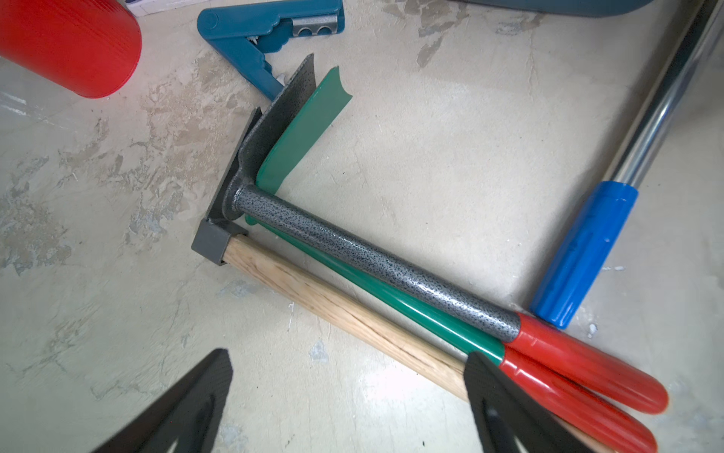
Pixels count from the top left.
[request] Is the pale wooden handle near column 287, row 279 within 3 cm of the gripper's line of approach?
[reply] no
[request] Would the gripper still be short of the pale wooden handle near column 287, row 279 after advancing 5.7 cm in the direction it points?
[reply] yes
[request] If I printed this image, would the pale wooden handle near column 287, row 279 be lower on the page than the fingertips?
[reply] no
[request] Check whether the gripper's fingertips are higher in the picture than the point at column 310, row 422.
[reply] yes
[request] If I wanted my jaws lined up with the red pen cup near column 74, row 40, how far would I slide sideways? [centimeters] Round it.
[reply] left 25
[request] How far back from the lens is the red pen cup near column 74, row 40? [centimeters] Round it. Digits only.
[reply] 22
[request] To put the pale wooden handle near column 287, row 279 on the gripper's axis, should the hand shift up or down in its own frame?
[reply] down
